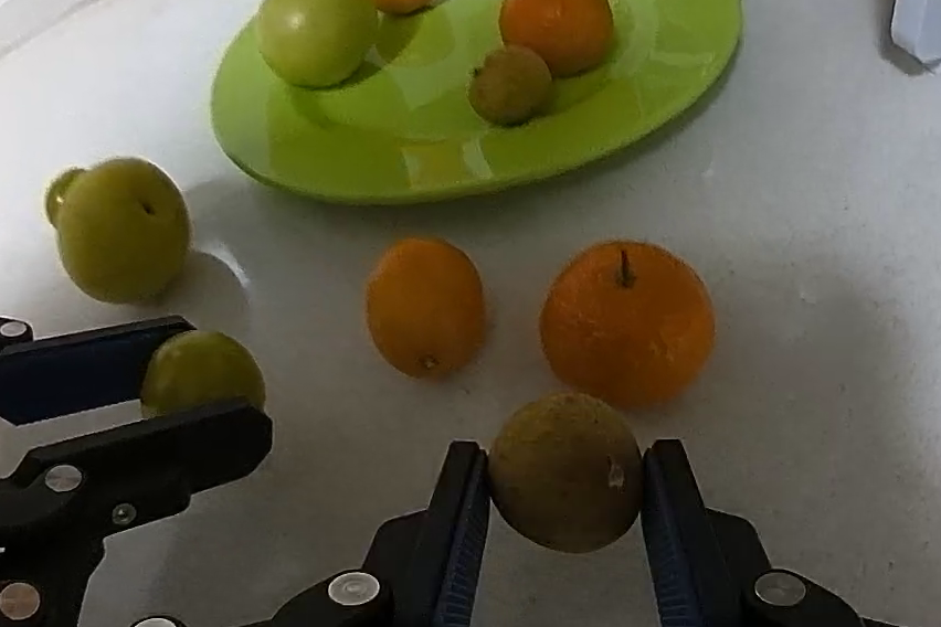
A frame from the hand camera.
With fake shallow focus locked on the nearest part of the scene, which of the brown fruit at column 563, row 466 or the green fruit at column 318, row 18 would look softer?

the green fruit

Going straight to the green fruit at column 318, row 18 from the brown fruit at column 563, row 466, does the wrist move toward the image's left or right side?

left

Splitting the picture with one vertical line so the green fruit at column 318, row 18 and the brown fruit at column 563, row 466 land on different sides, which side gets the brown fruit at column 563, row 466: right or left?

right

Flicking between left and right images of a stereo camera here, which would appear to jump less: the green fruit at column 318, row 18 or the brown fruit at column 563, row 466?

the green fruit

